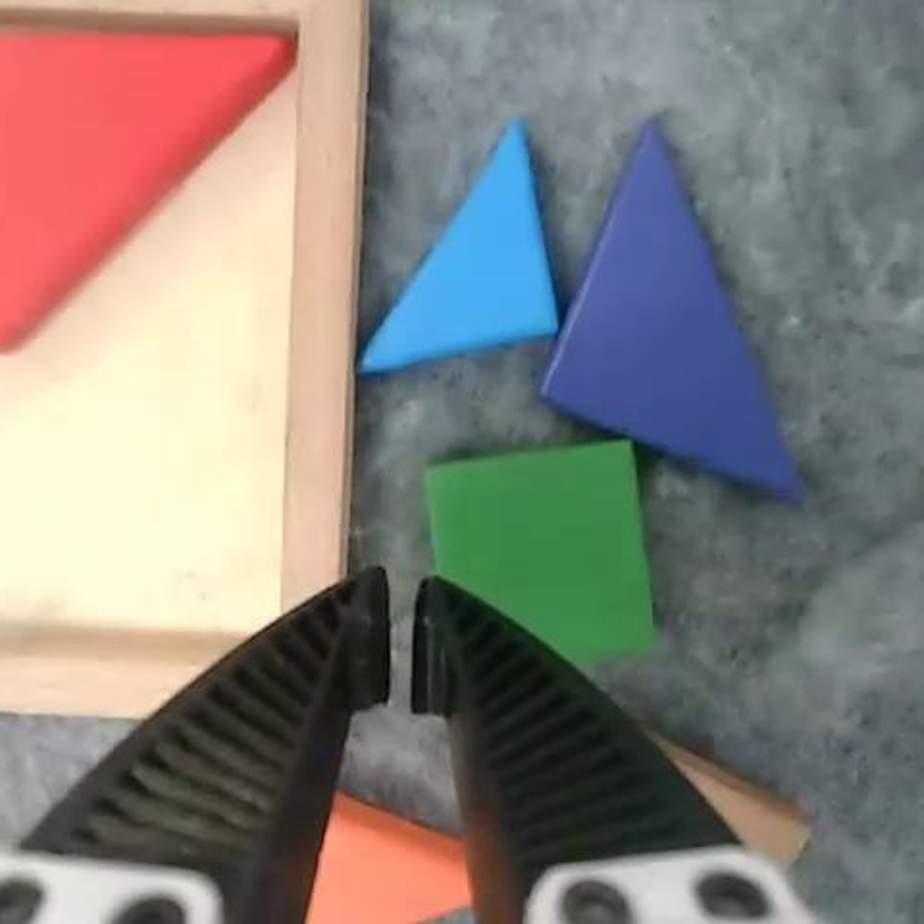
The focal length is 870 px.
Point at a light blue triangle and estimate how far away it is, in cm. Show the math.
Pixel: (476, 270)
Endpoints: (436, 243), (557, 322)
Span in pixels = √((557 − 436)² + (322 − 243)²) = 145 px
Actual span ≈ 2.3 cm
Distance = focal length × actual span ÷ span in pixels = 870 × 2.3 ÷ 145 = 13.8 cm
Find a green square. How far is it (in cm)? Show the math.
Pixel: (543, 539)
Endpoints: (432, 573), (642, 548)
Span in pixels = √((642 − 432)² + (573 − 548)²) = 211 px
Actual span ≈ 3.4 cm
Distance = focal length × actual span ÷ span in pixels = 870 × 3.4 ÷ 211 = 14.0 cm
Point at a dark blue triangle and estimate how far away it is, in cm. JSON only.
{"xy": [663, 332], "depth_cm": 14.0}
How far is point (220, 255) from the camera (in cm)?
14.2
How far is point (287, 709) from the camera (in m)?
0.10
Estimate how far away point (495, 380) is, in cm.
14.9
